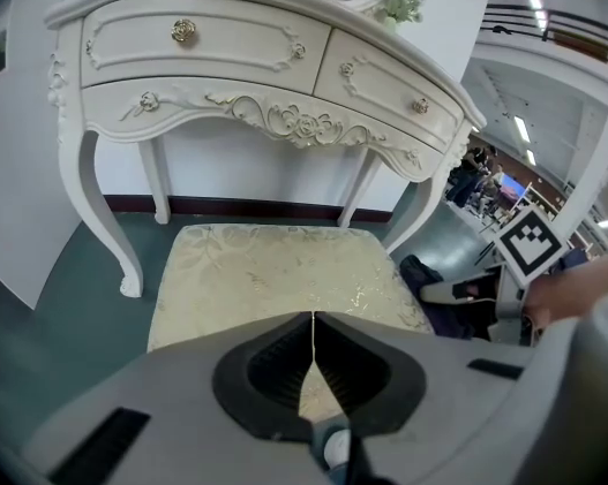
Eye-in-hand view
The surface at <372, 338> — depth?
0.075 m.
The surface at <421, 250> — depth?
1.165 m.
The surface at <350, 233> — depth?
0.296 m.
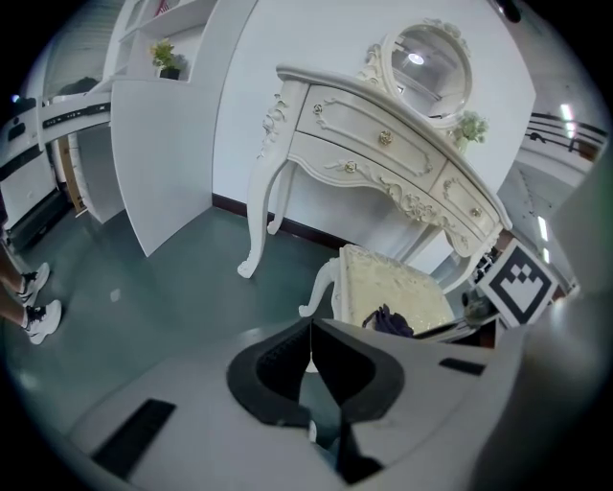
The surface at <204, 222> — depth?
0.786 m.
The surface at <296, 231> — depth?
0.976 m.
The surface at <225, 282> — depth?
0.589 m.
